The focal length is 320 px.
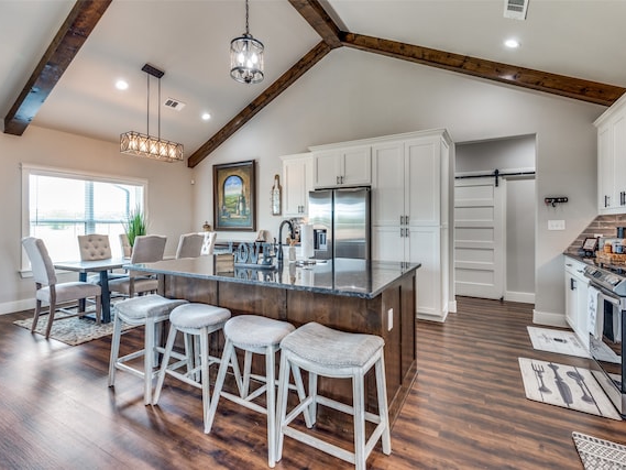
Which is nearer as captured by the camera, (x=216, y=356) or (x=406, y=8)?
(x=216, y=356)

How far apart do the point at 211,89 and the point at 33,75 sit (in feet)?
7.76

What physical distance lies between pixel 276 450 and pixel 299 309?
0.80 metres

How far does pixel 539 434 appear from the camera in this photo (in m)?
1.97

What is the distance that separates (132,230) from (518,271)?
6220mm

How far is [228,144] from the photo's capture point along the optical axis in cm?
663

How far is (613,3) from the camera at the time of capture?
2.46 metres

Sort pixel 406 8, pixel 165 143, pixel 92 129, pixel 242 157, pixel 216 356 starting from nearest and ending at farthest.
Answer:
pixel 216 356 → pixel 406 8 → pixel 165 143 → pixel 92 129 → pixel 242 157

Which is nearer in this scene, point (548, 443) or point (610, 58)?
point (548, 443)

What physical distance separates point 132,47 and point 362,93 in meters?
3.29

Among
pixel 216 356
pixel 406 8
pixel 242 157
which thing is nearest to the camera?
pixel 216 356

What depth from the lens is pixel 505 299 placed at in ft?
17.5

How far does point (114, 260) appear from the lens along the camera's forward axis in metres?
4.53

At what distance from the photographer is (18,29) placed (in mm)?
3375

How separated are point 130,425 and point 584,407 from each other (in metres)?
3.03

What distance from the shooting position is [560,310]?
4.01 metres

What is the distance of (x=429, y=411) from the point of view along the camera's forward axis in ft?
7.22

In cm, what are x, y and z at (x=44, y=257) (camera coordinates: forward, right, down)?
(366, -314, 26)

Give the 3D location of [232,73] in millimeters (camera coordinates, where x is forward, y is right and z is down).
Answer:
(2635, -668, -1337)

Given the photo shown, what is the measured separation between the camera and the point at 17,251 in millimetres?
4579

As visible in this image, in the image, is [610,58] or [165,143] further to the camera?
[165,143]

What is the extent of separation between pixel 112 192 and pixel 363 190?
4.60 m

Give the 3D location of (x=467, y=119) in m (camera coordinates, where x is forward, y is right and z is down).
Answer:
(4.44, 2.10, -1.58)
